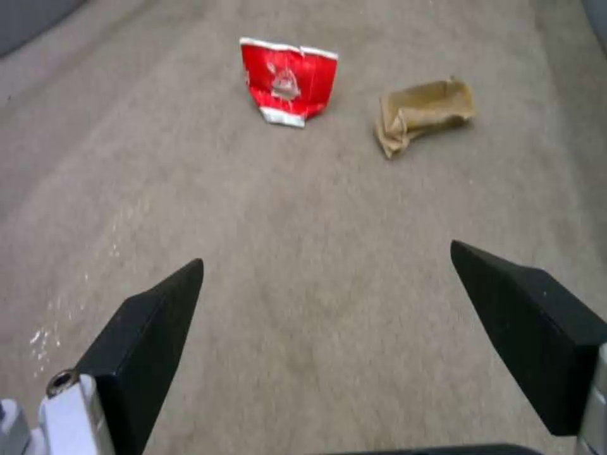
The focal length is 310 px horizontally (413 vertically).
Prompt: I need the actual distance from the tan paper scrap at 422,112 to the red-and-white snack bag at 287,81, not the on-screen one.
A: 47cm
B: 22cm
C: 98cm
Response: B: 22cm

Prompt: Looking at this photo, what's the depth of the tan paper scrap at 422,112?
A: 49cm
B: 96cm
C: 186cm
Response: A: 49cm

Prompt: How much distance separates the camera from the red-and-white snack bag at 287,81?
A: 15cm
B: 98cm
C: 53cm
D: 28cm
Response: C: 53cm

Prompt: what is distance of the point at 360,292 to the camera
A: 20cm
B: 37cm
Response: B: 37cm

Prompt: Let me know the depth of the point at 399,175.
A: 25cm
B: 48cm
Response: B: 48cm

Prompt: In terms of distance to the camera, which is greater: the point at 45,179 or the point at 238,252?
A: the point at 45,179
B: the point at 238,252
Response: A: the point at 45,179

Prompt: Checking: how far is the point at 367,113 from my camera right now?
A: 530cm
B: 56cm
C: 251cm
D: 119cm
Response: B: 56cm

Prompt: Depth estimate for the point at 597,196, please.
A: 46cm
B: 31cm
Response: A: 46cm

